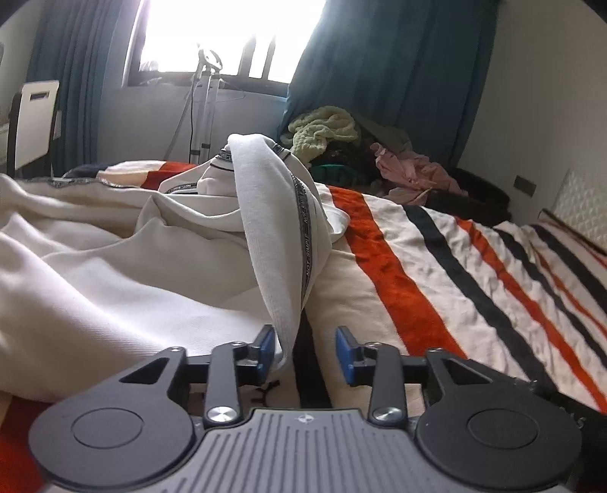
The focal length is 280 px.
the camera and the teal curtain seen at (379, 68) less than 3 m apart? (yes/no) Yes
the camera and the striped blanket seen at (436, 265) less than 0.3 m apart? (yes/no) No
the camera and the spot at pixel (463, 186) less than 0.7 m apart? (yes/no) No
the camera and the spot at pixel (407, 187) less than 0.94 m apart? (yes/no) No
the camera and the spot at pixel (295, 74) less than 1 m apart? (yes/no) No
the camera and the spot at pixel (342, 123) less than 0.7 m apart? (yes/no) No
